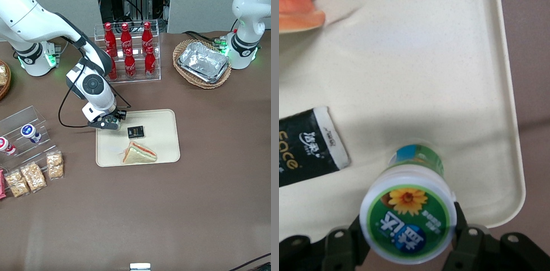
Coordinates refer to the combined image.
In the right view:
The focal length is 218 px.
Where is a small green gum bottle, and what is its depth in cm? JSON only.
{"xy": [409, 215], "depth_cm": 11.8}
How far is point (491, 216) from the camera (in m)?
0.208
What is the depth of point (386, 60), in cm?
17.7
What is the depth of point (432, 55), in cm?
17.6
